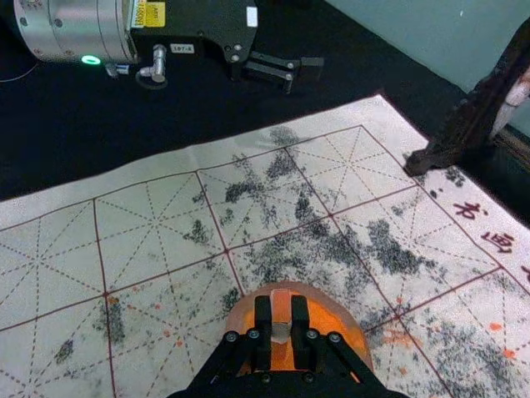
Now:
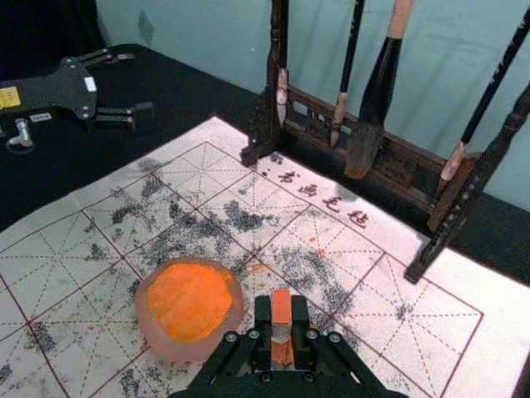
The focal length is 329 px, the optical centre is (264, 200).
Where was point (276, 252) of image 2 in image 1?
[432, 324]
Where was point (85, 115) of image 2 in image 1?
[235, 58]
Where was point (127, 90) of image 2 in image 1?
[280, 38]
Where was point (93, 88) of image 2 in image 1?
[254, 24]
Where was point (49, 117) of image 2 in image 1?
[192, 50]
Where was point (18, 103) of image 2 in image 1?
[163, 24]
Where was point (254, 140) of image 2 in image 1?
[436, 144]
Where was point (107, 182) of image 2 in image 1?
[232, 144]
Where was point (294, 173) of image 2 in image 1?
[479, 208]
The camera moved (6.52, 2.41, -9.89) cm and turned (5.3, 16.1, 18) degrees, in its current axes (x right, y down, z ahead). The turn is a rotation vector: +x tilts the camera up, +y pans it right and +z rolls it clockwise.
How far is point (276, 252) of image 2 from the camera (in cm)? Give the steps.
In image 1: (432, 324)
Lens distortion: small
Without the rotation = (432, 324) rotated by (-5.3, -16.1, -18) degrees = (363, 303)
Shift in x = 363 - 276 = 87 px
Pixels from centre = 363 - 264 = 99 px
Depth = (focal length * move right - pixels from centre * move ahead) / shift = (329 * 6.52 - 99 * (-9.89)) / 87 = (2145.08 - (-979.11)) / 87 = 3124.19 / 87 = 35.9 cm
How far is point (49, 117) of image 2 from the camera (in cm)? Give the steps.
In image 1: (192, 50)
Lens distortion: small
Without the rotation = (192, 50) rotated by (-5.3, -16.1, -18) degrees = (47, 116)
Shift in x = 47 - 49 = -2 px, too small to triangulate
Estimated depth ≈ 33.3 cm
